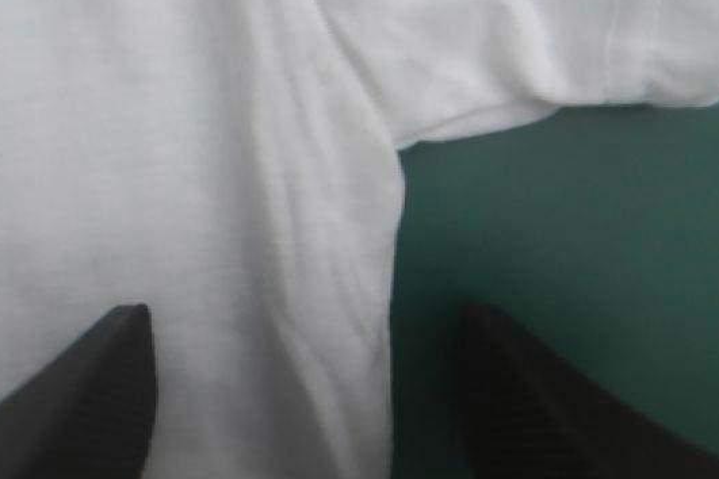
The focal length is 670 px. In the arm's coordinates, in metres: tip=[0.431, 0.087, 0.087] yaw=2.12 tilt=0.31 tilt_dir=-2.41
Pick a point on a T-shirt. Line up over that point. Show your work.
T-shirt: at (149, 94)
Spot straight below the gripper: (302, 345)
Gap right in the picture ≈ -0.029 m
Gap up in the picture ≈ 0.046 m
Picture right, in the arm's axes = (cos(yaw), sin(yaw)) = (cos(2.12), sin(2.12)) = (-0.522, 0.853)
Picture up, in the arm's axes = (-sin(yaw), cos(yaw)) = (-0.853, -0.522)
Move = gap right × picture right + gap up × picture up = -0.029 × (-0.522, 0.853) + 0.046 × (-0.853, -0.522) = (-0.024, -0.049) m
Target = tip + move = (0.431, 0.087) + (-0.024, -0.049) = (0.407, 0.038) m
Length of the move = √((-0.024)² + (-0.049)²) = 0.055 m
Lined up to begin with (within 0.02 m)? 0.055 ≥ 0.02, so no
